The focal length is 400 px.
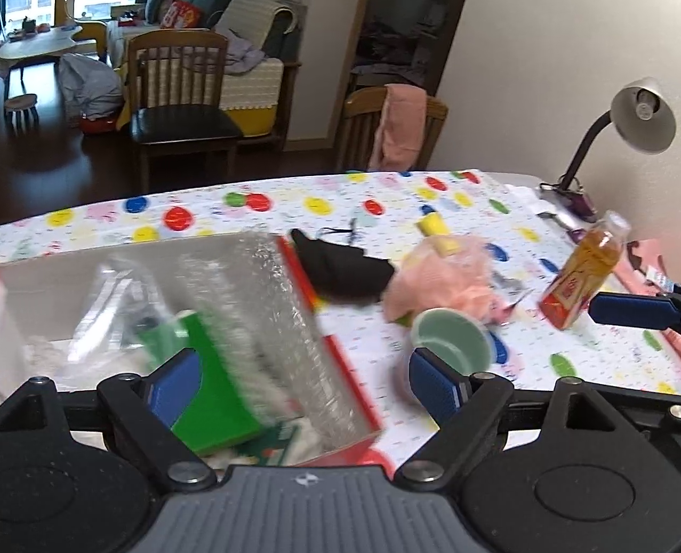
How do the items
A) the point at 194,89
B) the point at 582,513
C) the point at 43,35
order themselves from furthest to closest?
1. the point at 43,35
2. the point at 194,89
3. the point at 582,513

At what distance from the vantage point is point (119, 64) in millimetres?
2126

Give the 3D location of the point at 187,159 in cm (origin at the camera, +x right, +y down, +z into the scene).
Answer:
(-74.3, -57.5, 180.1)

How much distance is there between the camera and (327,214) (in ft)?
1.933

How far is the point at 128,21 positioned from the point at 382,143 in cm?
327.8

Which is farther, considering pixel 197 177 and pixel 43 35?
pixel 43 35

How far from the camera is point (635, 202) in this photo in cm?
80.1

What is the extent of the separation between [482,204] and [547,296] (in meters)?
0.273

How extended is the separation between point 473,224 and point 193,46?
4.681 ft

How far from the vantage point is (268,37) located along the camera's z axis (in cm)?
170.8

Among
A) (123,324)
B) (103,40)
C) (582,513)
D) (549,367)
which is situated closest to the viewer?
(582,513)

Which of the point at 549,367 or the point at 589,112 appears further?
the point at 589,112

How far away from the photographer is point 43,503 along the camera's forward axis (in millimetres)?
39

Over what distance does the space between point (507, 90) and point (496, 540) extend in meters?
1.251

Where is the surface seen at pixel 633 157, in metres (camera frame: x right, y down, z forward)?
(0.749, -0.285, 0.775)

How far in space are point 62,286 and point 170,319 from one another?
0.115 meters

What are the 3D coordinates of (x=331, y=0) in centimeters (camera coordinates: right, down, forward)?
(-1.7, -142.8, 172.2)

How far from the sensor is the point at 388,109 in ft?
3.760

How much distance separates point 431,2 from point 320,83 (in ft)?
5.591

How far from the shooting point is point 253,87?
5.653 feet

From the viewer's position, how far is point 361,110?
1080 mm

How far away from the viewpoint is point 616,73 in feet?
2.426

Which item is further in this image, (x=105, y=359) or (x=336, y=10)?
(x=336, y=10)
